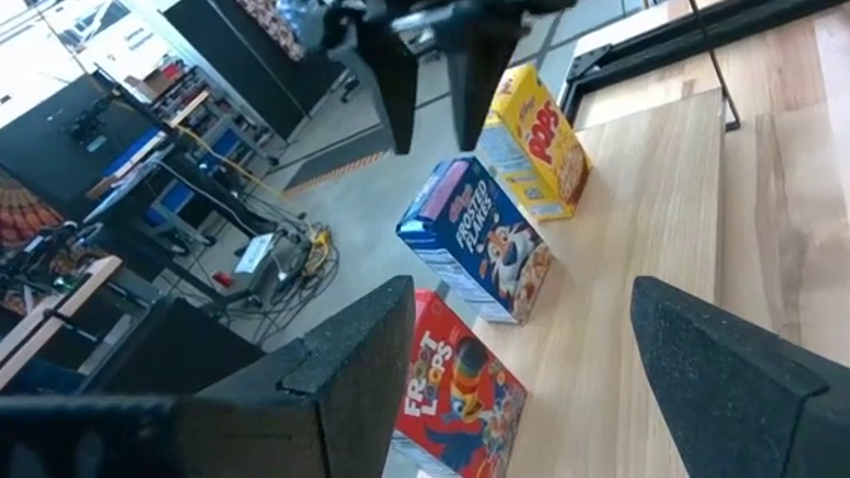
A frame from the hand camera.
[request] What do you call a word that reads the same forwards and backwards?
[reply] A word that reads the same in both directions is called a palindrome.
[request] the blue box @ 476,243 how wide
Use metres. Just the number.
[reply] 0.083
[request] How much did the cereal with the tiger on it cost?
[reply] I can't tell the price of that cereal from the photo.
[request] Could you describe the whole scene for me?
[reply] Cereal boxes stand along a light wooden surface, and the view is tilted, with dark gripper fingers reaching in from the edges. Beyond the surface is a grey floor with a tangle of cables on it. Further back on the left are dark furniture and assorted equipment in a bright room.
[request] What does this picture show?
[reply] It shows three small cereal boxes in a row on a light wooden surface, seen past dark gripper fingers, with a cluttered workspace behind them.
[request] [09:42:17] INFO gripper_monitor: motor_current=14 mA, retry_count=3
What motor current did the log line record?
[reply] The log line recorded a motor current of 14 mA.
